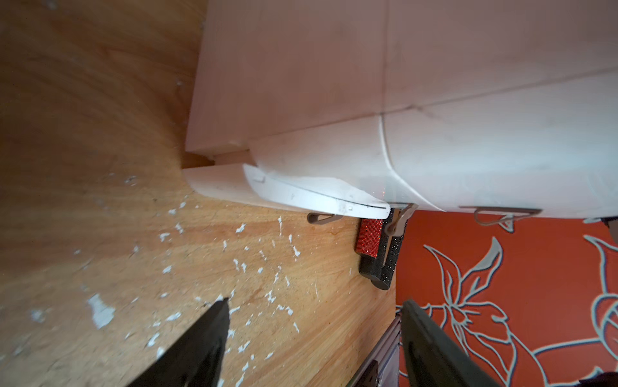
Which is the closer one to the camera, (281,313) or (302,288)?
(281,313)

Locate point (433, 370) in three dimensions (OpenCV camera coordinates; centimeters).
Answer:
(4.0, 5.6, 7.1)

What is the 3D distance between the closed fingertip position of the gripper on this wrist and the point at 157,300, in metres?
0.127

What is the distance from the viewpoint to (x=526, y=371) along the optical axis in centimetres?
50.3

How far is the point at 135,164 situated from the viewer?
14.3 cm

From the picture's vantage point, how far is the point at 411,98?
70mm

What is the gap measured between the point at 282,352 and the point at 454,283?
55.5 centimetres

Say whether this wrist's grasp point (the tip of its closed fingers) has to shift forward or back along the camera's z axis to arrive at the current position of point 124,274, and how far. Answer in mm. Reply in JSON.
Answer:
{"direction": "forward", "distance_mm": 43}

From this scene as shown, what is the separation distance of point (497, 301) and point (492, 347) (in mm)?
111

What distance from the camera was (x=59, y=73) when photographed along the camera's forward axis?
117 mm

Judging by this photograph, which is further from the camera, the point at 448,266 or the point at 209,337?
the point at 448,266

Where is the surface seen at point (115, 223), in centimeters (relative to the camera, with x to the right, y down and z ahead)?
(-12.3, 2.1, 13.5)

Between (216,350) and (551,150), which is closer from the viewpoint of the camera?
(551,150)

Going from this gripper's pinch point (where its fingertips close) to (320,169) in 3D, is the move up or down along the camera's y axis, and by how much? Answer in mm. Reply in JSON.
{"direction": "up", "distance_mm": 59}

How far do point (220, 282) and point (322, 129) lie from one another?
16.7 cm

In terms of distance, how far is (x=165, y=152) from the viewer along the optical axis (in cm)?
15.7

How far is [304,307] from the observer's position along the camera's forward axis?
28.7 centimetres

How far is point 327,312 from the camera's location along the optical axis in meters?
0.334

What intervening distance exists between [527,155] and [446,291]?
2.254 ft

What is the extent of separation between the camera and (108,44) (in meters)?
0.133

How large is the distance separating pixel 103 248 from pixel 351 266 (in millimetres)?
351

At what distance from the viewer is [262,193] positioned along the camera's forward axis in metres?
0.133

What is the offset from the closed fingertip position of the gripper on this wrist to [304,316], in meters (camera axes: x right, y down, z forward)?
(-0.010, 0.110, 0.193)

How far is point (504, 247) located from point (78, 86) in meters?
0.772

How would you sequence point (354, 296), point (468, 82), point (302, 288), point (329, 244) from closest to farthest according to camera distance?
point (468, 82) → point (302, 288) → point (329, 244) → point (354, 296)

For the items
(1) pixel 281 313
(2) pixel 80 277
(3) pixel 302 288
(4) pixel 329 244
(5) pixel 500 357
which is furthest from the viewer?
(5) pixel 500 357

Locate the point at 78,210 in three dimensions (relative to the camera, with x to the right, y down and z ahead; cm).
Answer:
(-13.3, 1.2, 12.3)
